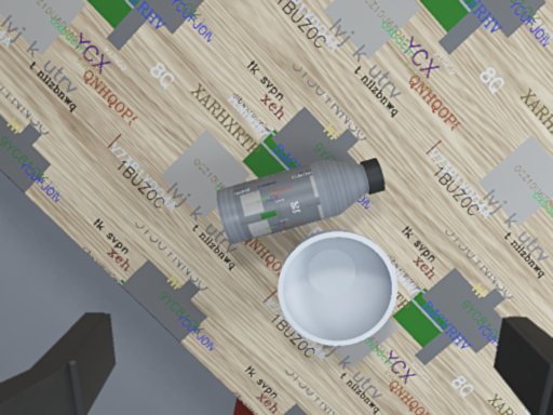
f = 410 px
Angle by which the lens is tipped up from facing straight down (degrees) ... 9
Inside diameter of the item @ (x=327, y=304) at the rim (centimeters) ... 9.2
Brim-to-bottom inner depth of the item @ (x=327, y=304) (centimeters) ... 4.8
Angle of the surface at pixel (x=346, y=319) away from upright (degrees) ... 27
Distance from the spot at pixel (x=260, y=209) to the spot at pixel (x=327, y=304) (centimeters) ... 12.2
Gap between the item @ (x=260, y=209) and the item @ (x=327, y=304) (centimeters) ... 0.9
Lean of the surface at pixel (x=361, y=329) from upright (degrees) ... 7
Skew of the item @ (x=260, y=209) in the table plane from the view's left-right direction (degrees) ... 16
